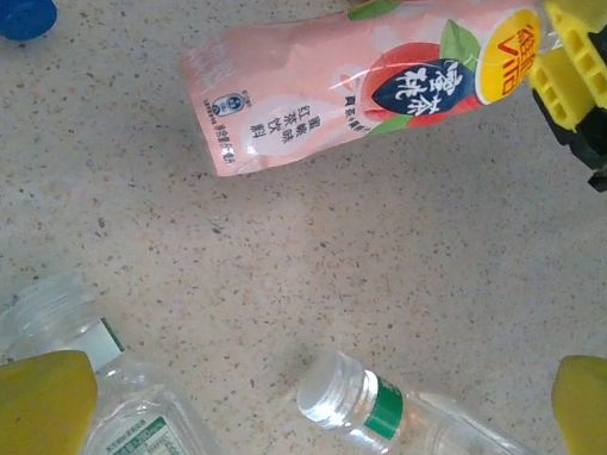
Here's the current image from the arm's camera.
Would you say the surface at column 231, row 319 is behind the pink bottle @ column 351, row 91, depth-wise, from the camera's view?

Yes.

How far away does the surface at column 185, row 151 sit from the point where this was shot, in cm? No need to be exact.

28

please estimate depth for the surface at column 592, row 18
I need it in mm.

201

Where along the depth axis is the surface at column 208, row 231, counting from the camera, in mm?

279

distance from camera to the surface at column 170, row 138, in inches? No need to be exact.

11

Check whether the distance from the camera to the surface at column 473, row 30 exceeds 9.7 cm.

Yes.

